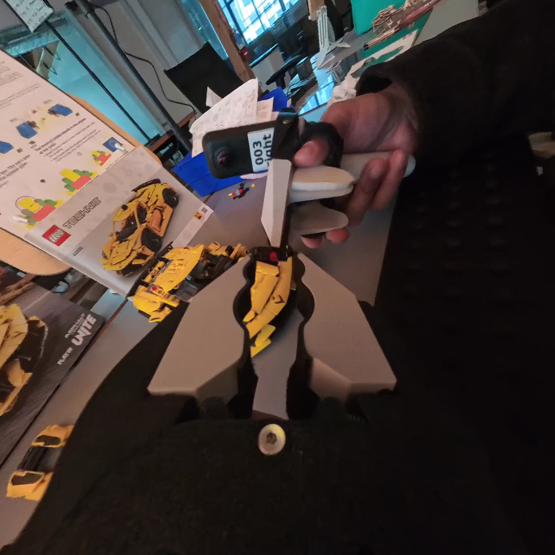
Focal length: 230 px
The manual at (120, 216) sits 0.43 m from the camera.
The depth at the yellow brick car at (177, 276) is 0.26 m.
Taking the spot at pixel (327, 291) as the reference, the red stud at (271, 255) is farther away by 0.04 m.
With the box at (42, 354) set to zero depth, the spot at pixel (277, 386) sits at -0.20 m.
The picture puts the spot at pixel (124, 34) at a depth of 3.51 m.
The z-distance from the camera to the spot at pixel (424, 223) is 0.20 m.
